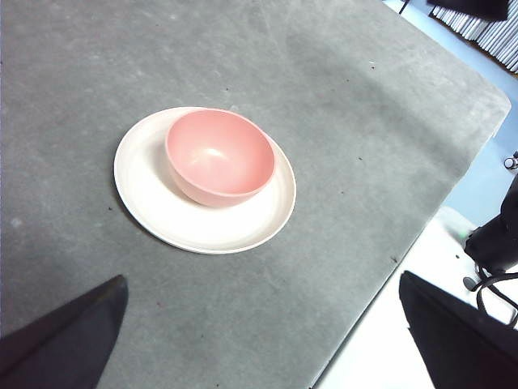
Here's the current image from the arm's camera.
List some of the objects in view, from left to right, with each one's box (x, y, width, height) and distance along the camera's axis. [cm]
- white plate: [114, 107, 182, 147]; 39.4 cm
- pink bowl: [165, 109, 110, 98]; 45.0 cm

